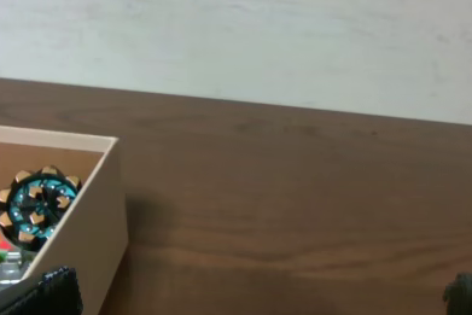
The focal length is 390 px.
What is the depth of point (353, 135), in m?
0.542
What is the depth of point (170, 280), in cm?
30.1
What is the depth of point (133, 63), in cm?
58.6
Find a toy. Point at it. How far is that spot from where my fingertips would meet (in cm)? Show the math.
Where the fingertips would meet: pixel (257, 301), depth: about 9.5 cm
Toy: pixel (38, 197), depth: about 22.4 cm
Ahead = object depth - fingertip depth = 22.4 - 9.5 = 12.9 cm
Right of the fingertips: about -12.7 cm
Down from the fingertips: about -1.2 cm
Distance = sqrt(ahead^2 + right^2 + down^2) = sqrt(12.9^2 + (-12.7)^2 + (-1.2)^2) = 18.1 cm
